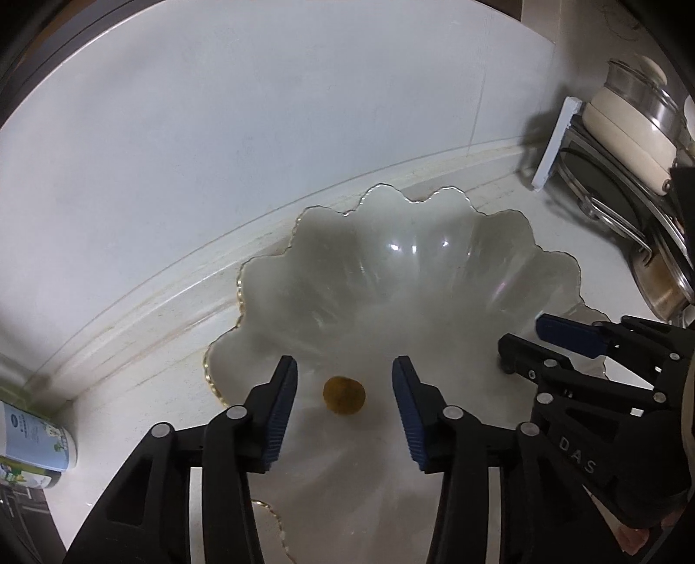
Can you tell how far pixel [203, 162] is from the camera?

14.0 cm

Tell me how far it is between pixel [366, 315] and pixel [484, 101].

27.1 cm

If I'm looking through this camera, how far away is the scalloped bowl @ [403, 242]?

21.3 cm

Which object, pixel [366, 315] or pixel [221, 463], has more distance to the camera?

pixel [366, 315]

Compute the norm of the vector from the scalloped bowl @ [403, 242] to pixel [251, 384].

15.7 cm

